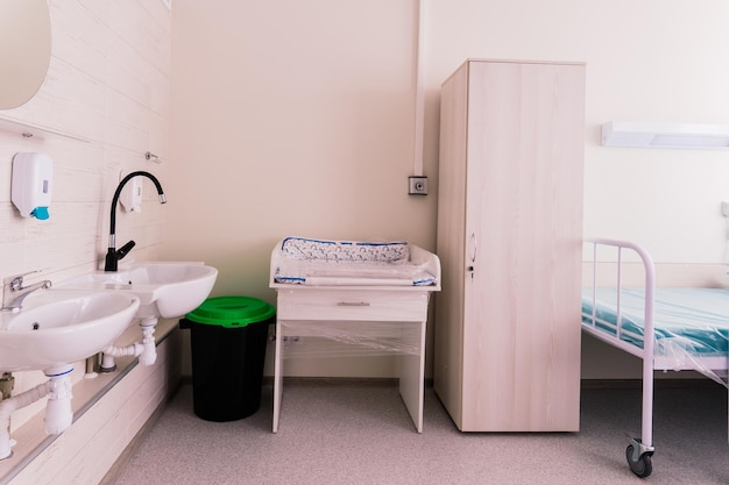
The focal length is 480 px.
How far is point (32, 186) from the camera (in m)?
1.322
